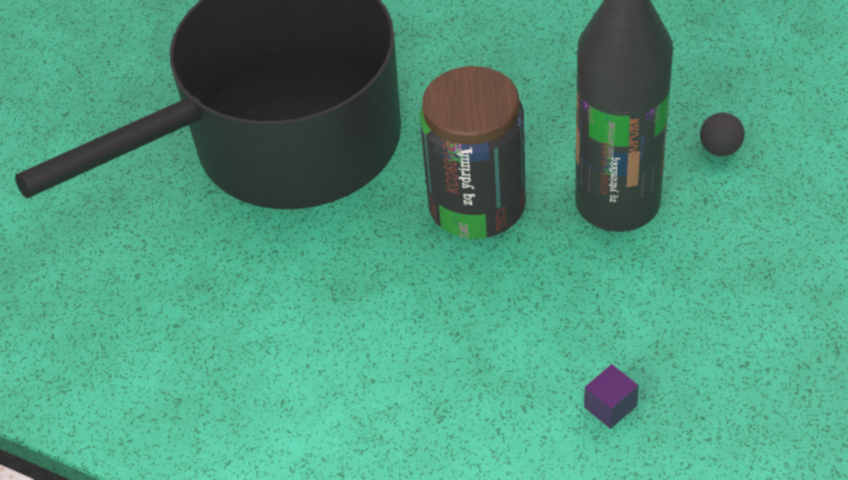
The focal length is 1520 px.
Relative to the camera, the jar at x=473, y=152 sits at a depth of 125 centimeters.
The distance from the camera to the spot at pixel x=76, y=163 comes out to 125 centimeters.
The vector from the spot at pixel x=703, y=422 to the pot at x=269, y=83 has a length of 55 centimeters.
